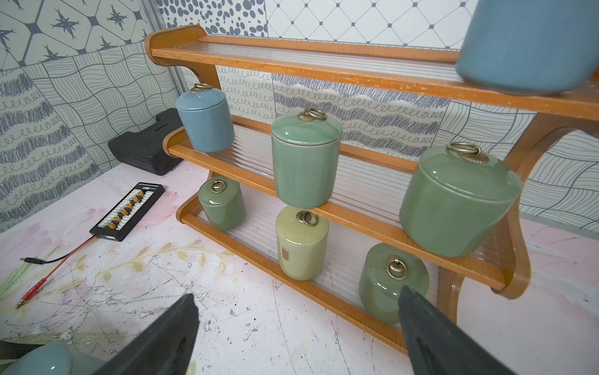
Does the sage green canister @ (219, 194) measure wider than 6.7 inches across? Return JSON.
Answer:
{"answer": false}
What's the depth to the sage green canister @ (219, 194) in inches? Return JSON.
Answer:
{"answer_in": 14.4}
